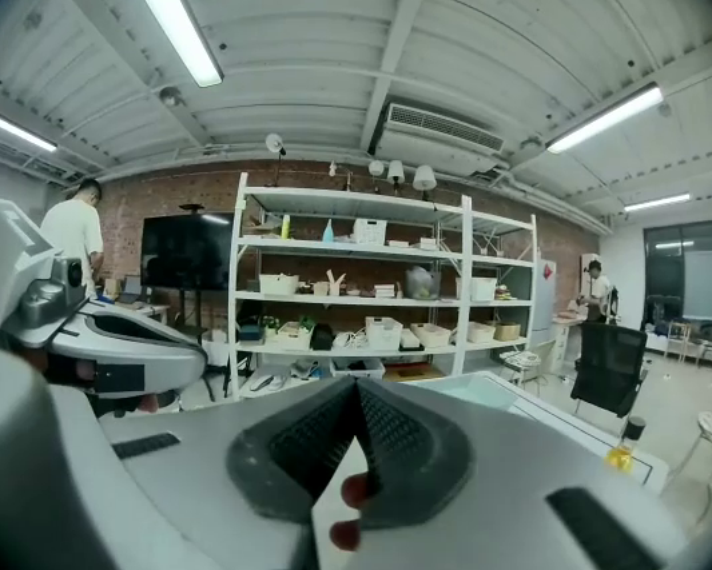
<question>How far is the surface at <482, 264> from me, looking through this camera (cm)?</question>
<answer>Roughly 230.5 cm from the viewpoint.</answer>
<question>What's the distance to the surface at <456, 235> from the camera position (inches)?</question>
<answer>Roughly 93.0 in from the viewpoint.</answer>
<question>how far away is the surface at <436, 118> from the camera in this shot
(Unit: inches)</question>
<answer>Estimated at 57.6 in.</answer>
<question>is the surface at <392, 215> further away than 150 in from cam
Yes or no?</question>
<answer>no</answer>
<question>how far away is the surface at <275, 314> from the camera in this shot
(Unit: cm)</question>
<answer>It's about 213.7 cm away.</answer>
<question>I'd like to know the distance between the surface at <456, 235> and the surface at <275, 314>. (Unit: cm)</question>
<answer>About 236.7 cm.</answer>
